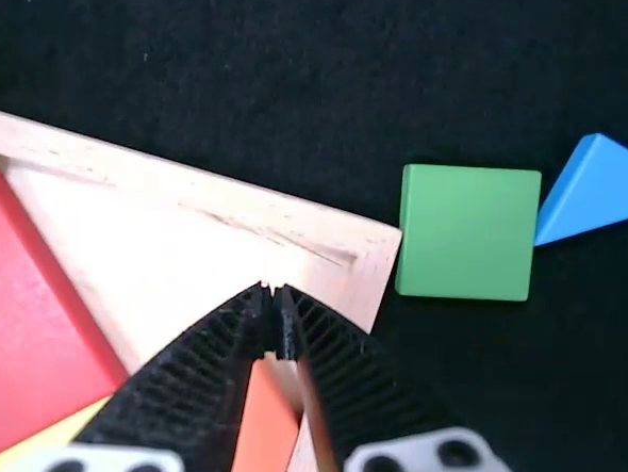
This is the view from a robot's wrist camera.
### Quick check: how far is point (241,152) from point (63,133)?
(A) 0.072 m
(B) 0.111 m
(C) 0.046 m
C

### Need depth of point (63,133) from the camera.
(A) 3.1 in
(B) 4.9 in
B

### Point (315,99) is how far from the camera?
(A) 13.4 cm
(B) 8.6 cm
A

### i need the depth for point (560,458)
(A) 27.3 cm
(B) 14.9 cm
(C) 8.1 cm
B

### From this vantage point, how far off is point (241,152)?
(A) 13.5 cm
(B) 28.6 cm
A

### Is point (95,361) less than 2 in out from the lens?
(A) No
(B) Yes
A

